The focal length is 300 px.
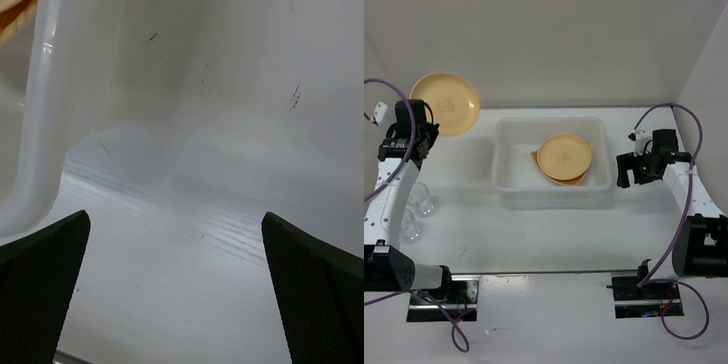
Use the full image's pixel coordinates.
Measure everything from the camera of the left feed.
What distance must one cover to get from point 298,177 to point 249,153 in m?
0.04

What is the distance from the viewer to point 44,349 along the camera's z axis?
105 millimetres

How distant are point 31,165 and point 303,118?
0.19 meters

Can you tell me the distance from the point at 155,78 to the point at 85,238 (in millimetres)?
146

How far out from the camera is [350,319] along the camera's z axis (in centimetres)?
6.8

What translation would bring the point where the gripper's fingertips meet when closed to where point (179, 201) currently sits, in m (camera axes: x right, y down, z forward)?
(0.002, 0.000, 0.114)

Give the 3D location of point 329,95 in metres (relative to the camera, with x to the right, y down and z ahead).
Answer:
(0.111, -0.065, 0.220)

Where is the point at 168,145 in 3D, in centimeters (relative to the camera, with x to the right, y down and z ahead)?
(-1.1, -3.1, 25.0)

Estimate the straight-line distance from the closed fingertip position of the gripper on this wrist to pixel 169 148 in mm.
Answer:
112

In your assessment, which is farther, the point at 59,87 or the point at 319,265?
the point at 59,87

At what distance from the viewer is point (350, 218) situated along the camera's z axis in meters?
0.24

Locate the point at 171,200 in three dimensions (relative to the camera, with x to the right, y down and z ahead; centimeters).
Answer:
(-1.0, 1.6, 26.4)

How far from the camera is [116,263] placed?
292 millimetres

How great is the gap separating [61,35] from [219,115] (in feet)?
0.47

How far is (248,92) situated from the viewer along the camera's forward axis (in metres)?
0.23

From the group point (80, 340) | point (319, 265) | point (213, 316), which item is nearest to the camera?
point (319, 265)

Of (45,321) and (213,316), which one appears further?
(213,316)

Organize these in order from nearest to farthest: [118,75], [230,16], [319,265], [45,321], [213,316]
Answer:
[319,265]
[45,321]
[230,16]
[118,75]
[213,316]

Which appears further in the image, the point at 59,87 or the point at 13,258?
the point at 59,87

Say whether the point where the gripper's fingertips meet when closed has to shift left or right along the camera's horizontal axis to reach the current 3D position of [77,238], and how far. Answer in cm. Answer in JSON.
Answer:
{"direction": "left", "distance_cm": 4.3}

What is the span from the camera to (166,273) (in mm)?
287

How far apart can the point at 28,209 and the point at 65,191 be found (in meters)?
0.14

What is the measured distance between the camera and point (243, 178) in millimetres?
249

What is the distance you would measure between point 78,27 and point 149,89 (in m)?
0.12

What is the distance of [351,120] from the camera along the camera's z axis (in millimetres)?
223

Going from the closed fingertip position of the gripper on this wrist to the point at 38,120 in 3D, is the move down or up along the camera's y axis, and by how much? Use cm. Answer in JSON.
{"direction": "up", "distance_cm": 4.4}

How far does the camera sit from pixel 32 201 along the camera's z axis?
0.14m
